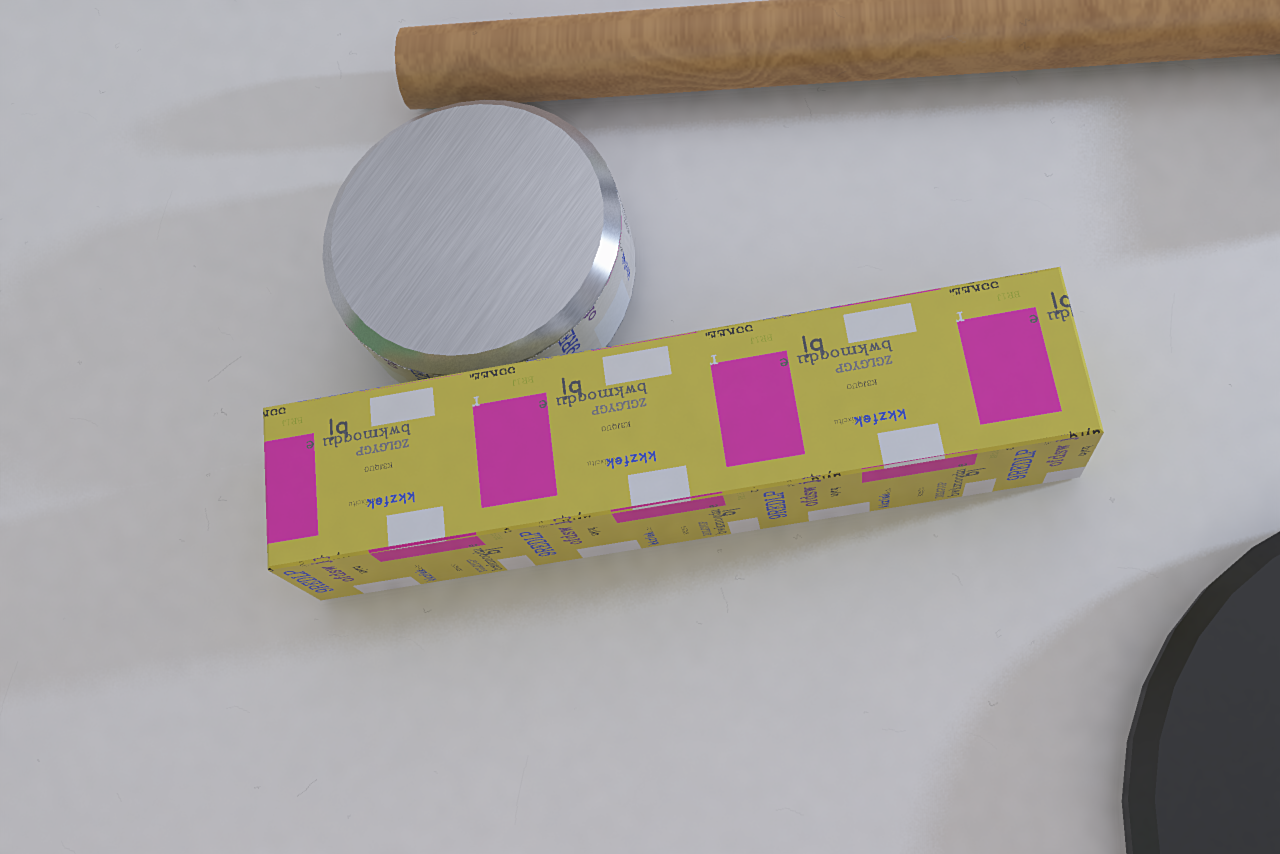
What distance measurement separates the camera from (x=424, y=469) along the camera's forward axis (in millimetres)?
343

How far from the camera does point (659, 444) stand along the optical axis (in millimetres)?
336

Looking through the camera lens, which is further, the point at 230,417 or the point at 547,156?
the point at 230,417

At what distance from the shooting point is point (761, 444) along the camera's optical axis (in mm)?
332

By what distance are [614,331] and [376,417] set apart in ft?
0.243

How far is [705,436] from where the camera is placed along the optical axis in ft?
1.099

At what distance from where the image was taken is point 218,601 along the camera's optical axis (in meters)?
0.381

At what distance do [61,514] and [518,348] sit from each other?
152mm

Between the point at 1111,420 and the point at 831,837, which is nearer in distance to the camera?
the point at 831,837

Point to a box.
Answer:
(681, 438)

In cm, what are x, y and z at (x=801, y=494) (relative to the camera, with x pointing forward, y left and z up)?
(33.8, -4.1, -1.7)

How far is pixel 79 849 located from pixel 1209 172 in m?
0.364

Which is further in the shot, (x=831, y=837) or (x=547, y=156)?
(x=547, y=156)

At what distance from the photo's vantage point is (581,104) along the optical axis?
16.44 inches

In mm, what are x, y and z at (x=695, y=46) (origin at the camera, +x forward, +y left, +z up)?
(390, -16, 111)

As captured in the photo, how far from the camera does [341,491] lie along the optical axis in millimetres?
345

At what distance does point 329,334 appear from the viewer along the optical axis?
1.325 ft

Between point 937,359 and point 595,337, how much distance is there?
0.096m
